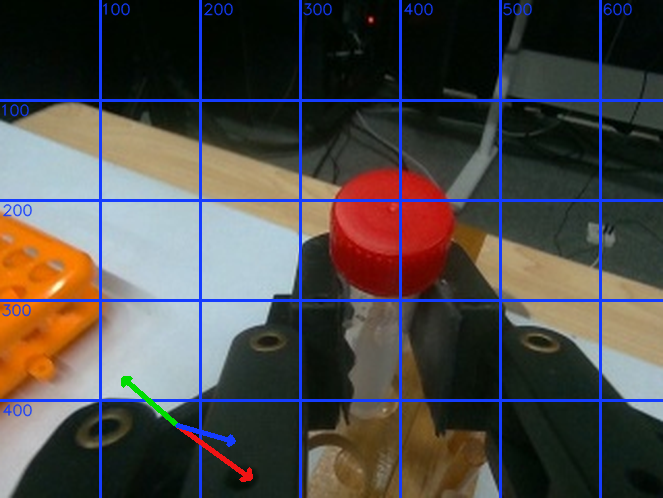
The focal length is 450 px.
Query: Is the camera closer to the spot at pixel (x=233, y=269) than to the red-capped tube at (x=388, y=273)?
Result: No.
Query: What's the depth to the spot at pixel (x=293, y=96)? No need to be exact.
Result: The camera is 152 cm from the spot at pixel (x=293, y=96).
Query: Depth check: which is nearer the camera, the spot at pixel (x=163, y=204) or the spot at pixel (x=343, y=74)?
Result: The spot at pixel (x=163, y=204).
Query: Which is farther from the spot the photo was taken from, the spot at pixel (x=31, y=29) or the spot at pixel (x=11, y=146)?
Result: Farther: the spot at pixel (x=31, y=29)
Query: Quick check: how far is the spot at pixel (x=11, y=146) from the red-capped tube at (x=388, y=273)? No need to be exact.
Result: 50 cm or so.
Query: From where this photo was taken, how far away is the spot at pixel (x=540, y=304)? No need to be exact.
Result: Close to 33 cm.
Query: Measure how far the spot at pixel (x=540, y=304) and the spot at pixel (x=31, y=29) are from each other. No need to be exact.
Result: Around 134 cm, point to point.
